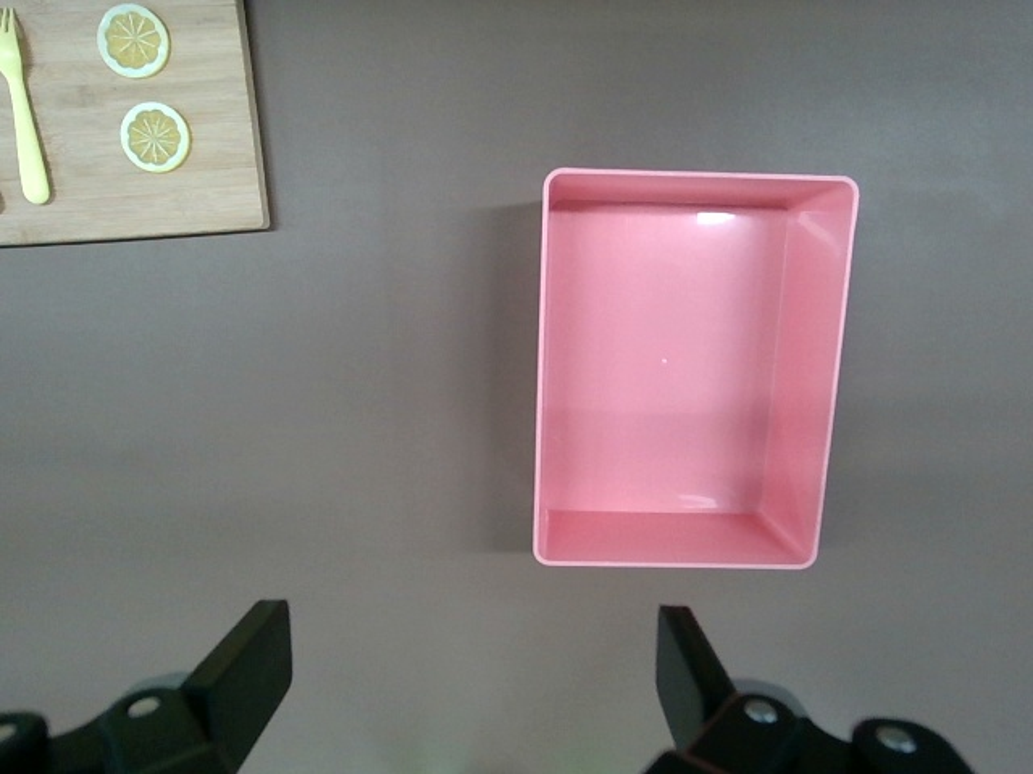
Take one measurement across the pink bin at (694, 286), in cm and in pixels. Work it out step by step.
Real size: about 25.5 cm
Edges: (540, 366), (837, 374)
Size in the image = sqrt((837 - 540)^2 + (374 - 366)^2) = 297 px
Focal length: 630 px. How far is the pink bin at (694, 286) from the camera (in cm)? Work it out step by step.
Distance = focal length * real size / size in the image = 630 * 25.5 / 297 = 54.1 cm
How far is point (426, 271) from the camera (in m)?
0.580
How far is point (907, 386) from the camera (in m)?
0.598
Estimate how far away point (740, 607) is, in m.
0.640
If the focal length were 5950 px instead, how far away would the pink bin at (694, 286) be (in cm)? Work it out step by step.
Distance = focal length * real size / size in the image = 5950 * 25.5 / 297 = 510.9 cm
